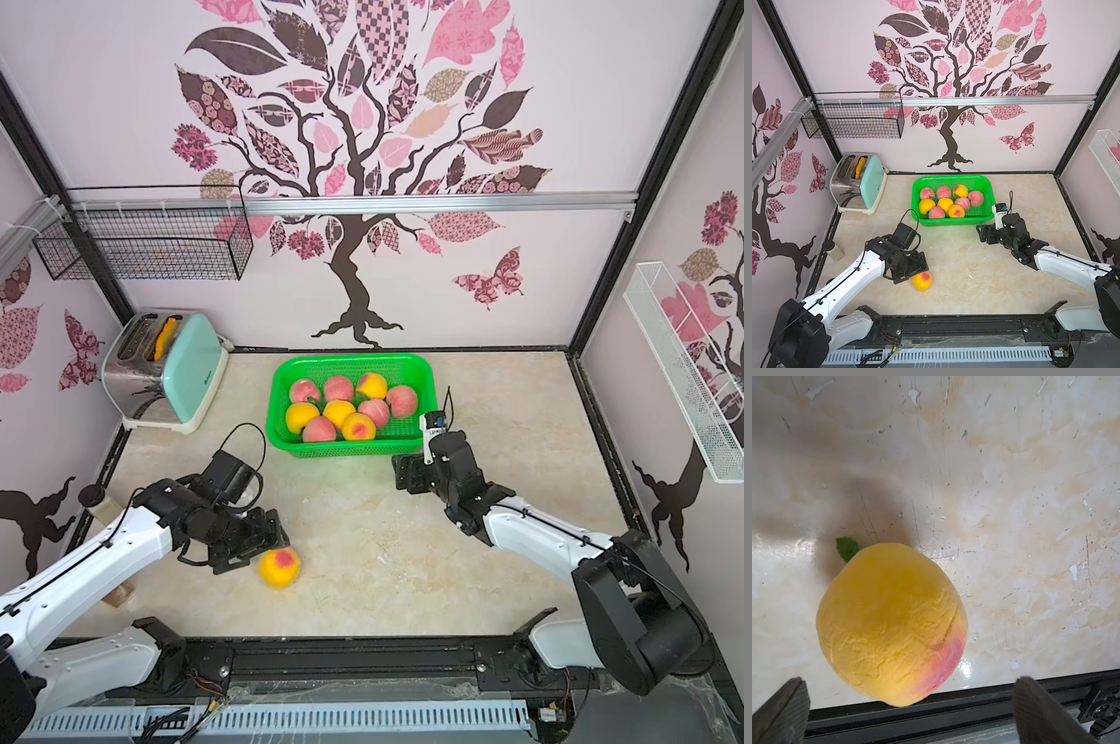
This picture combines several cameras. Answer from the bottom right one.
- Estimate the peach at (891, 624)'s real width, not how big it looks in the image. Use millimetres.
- 69 millimetres
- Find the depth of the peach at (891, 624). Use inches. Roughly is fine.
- 4 inches
